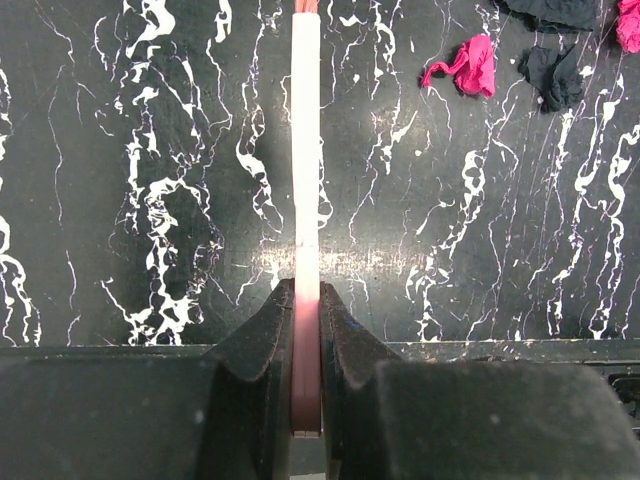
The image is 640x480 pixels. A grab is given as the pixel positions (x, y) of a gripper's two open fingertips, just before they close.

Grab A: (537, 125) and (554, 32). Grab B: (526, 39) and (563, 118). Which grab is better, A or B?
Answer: B

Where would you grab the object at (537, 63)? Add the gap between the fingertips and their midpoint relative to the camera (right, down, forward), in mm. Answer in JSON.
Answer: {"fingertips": [[531, 92], [580, 51]], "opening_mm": 62, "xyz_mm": [235, -165, 374]}

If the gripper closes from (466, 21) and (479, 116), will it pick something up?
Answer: Yes

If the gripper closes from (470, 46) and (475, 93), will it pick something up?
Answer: No

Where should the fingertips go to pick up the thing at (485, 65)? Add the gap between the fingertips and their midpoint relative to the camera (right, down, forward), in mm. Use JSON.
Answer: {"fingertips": [[465, 106], [470, 25]], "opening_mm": 70, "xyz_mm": [144, -163, 359]}

